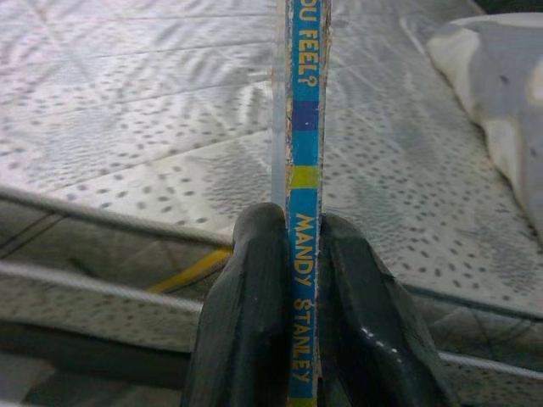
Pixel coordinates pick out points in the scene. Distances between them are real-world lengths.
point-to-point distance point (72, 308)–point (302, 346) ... 360 mm
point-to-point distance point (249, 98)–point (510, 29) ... 439 mm
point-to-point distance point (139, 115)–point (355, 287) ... 376 mm
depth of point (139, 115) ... 382 mm
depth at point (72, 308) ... 355 mm
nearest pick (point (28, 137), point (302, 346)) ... Point (302, 346)
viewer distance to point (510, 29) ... 548 mm
